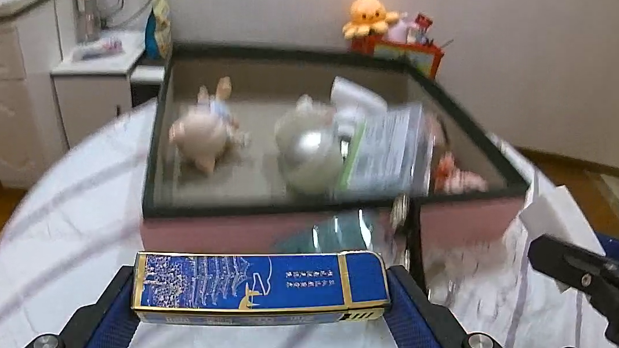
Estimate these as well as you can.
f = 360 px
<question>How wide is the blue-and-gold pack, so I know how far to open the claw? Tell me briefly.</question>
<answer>Best guess: 2.2 cm.</answer>
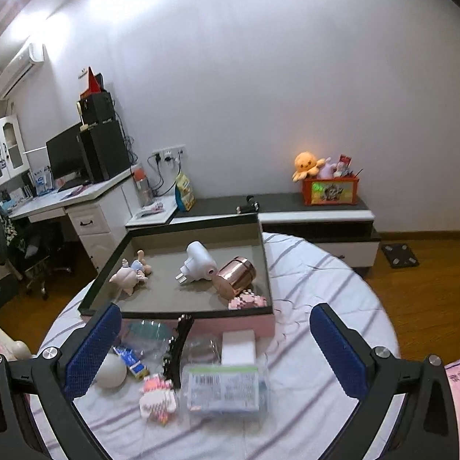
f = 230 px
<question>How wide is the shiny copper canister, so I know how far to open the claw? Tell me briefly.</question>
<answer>Best guess: 4.4 cm.</answer>
